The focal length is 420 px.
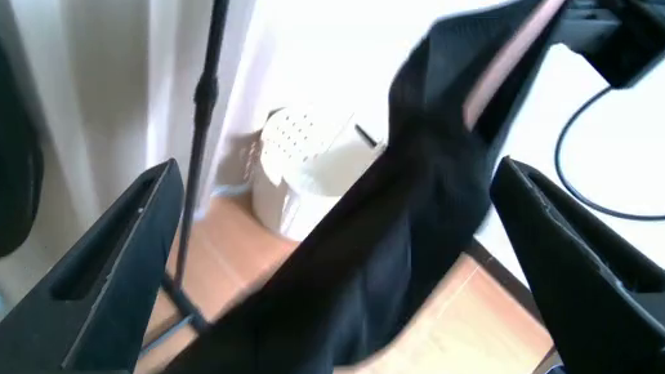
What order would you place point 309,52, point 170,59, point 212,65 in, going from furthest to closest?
point 309,52
point 170,59
point 212,65

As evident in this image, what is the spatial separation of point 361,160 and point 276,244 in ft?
1.446

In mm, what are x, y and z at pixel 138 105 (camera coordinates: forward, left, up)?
(816, 387, 164)

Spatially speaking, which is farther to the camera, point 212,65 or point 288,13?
point 288,13

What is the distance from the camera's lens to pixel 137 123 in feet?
2.799

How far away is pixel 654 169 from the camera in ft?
3.947

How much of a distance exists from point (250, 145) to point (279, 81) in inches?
9.94

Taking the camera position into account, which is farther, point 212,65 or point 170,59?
point 170,59

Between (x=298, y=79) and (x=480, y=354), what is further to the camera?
(x=480, y=354)

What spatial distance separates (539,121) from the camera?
4.419ft

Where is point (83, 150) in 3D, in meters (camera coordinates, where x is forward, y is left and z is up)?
(0.796, 0.491, 0.073)

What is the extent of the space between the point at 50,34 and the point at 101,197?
0.493 m

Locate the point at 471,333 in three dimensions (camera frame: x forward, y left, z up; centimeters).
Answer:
(151.6, -49.2, -52.2)

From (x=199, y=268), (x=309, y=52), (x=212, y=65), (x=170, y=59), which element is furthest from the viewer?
(x=199, y=268)

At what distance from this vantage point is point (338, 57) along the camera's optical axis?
114.9cm

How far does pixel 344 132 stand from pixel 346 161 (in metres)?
0.123

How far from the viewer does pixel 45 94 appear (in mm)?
620

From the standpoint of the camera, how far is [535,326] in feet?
5.296

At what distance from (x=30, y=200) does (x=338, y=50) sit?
801 mm

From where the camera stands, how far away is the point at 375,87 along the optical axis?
1474 mm

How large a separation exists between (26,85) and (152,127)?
1.049ft

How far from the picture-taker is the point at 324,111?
1.366 m

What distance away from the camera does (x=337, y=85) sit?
1277 millimetres
